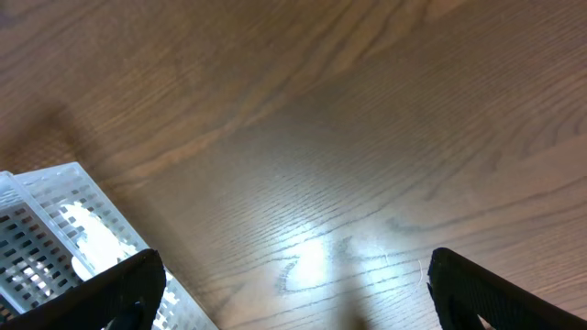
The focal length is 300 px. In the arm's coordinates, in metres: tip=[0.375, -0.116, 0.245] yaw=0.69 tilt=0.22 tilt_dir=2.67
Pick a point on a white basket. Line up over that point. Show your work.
White basket: pixel (68, 235)
Spot straight below the gripper: (311, 143)
Error right in the picture ≈ -0.251 m
Error up in the picture ≈ -0.089 m
Picture right, in the arm's axes = (cos(yaw), sin(yaw)) = (cos(0.69), sin(0.69)) = (0.771, 0.637)
Picture up, in the arm's axes = (-sin(yaw), cos(yaw)) = (-0.637, 0.771)
Move = error right · picture right + error up · picture up = -0.251 · (0.771, 0.637) + (-0.089) · (-0.637, 0.771) = (-0.137, -0.229) m
Goal = tip + move = (0.375, -0.116) + (-0.137, -0.229) = (0.238, -0.345) m
Distance to move = √((-0.137)² + (-0.229)²) = 0.267 m
Lined up already (within 0.02 m)? 0.267 ≥ 0.02, so no
